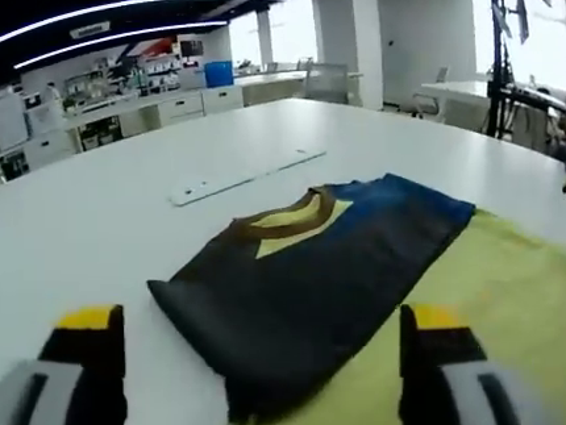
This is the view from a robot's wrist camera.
Operator: Am I right that the brown collar at [287, 219] is closer to the camera than the point at [449, 101], or not?
Robot: Yes
Operator: Am I right that the long white strip at [248, 175] is closer to the camera than the point at [58, 132], or not?
Robot: Yes
Operator: Am I right that the point at [121, 37] is closer to the camera than the point at [252, 12], or not?
Robot: Yes
Operator: Am I right that the point at [157, 292] is closer to the camera than the point at [204, 29], or not?
Robot: Yes
Operator: What is the depth value of the point at [130, 261], in meters? A rough figure will do.
Robot: 0.3 metres
